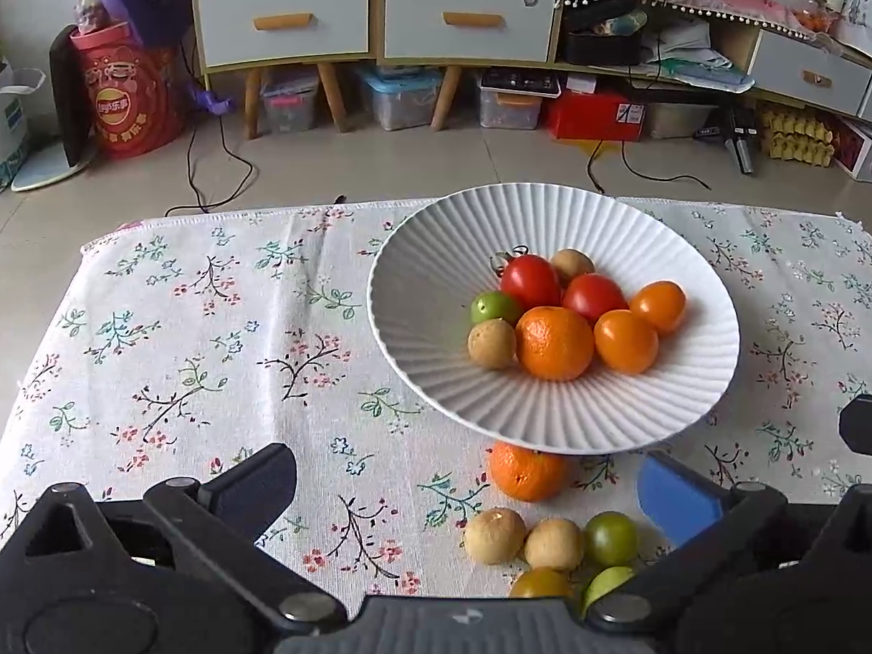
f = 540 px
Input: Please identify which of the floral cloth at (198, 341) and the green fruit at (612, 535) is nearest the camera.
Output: The green fruit, by the look of it.
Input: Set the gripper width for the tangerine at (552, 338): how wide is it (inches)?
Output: I'd say 1.6 inches.
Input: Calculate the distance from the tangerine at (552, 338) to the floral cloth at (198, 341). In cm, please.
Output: Best guess: 21.2 centimeters.
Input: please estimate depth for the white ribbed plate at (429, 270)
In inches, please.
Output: It's about 12.4 inches away.
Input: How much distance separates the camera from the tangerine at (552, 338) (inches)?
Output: It's 10.5 inches away.
